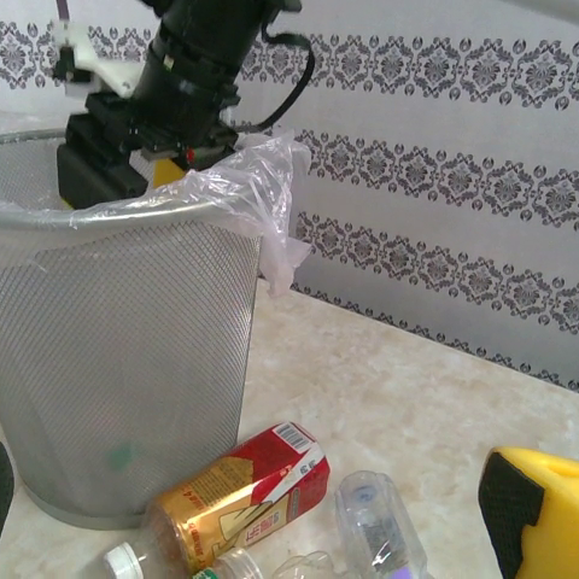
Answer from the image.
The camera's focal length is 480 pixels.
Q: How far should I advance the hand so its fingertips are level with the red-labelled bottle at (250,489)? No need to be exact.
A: The red-labelled bottle at (250,489) is 18 cm ahead.
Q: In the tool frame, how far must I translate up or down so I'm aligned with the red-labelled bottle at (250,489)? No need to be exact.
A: The gripper should go 21 cm down.
